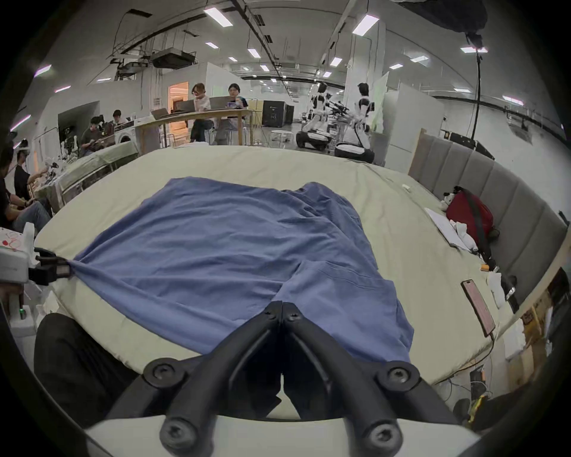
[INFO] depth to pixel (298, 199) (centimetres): 40
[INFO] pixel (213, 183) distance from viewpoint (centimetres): 47
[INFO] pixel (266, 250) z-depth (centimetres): 29
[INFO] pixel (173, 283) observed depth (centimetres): 21
